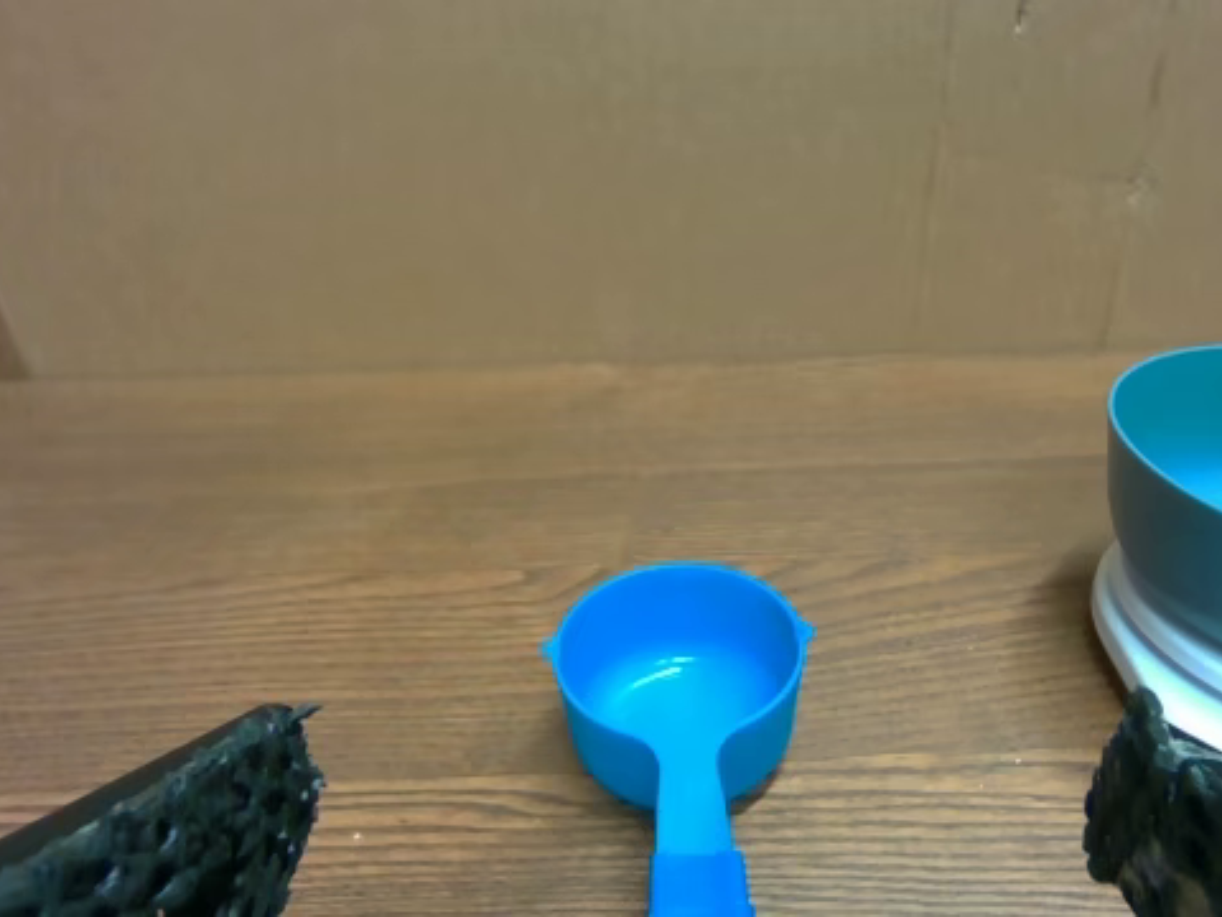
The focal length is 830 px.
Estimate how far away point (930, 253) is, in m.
0.58
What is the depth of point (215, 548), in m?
0.42
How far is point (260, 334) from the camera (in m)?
0.59
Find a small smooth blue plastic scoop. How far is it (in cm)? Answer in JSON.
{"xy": [678, 648], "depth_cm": 33.1}
